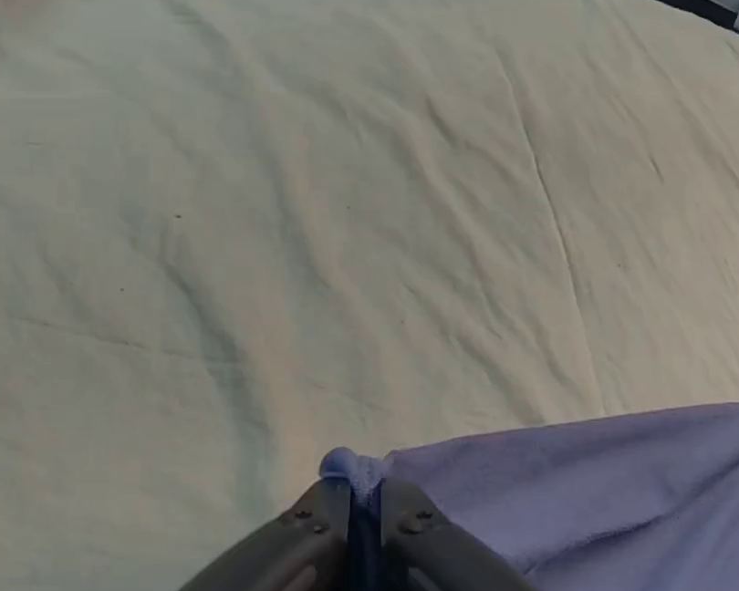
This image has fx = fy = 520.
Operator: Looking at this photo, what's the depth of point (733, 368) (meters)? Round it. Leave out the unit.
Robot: 0.24
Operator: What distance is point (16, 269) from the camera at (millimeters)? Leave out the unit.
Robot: 208
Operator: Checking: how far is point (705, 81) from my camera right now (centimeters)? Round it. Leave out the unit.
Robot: 49
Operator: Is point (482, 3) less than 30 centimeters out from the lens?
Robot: no
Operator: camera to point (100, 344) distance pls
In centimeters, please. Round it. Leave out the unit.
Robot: 19
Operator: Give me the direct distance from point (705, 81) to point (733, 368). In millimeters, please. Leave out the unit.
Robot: 431
